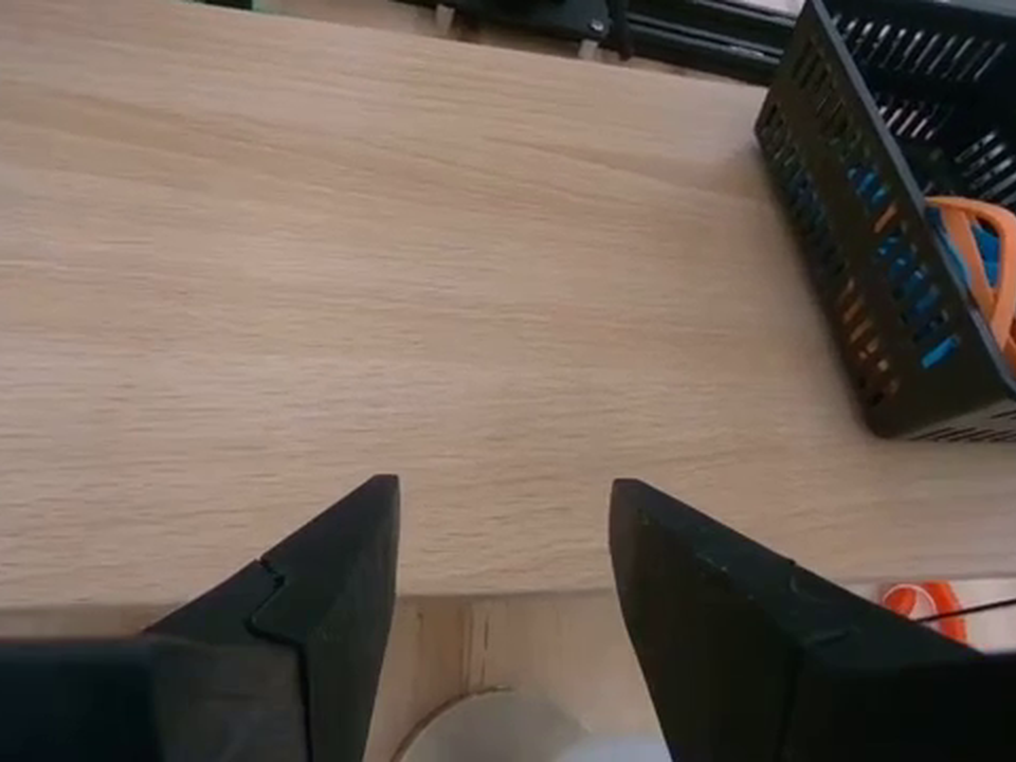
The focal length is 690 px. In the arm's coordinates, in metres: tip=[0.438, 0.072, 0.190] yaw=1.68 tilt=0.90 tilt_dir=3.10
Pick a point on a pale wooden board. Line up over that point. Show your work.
Pale wooden board: at (221, 257)
Spot straight below the gripper: (449, 589)
Gap right in the image ≈ -0.065 m
Gap up in the image ≈ 0.085 m
Image right, in the arm's axes = (cos(yaw), sin(yaw)) = (cos(1.68), sin(1.68)) = (-0.109, 0.994)
Image up, in the arm's axes = (-sin(yaw), cos(yaw)) = (-0.994, -0.109)
Move = gap right × image right + gap up × image up = -0.065 × (-0.109, 0.994) + 0.085 × (-0.994, -0.109) = (-0.077, -0.074) m
New position = tip + move = (0.438, 0.072) + (-0.077, -0.074) = (0.361, -0.002) m
Distance to move = √((-0.077)² + (-0.074)²) = 0.107 m
Lined up to begin with (within 0.02 m)? 0.107 ≥ 0.02, so no
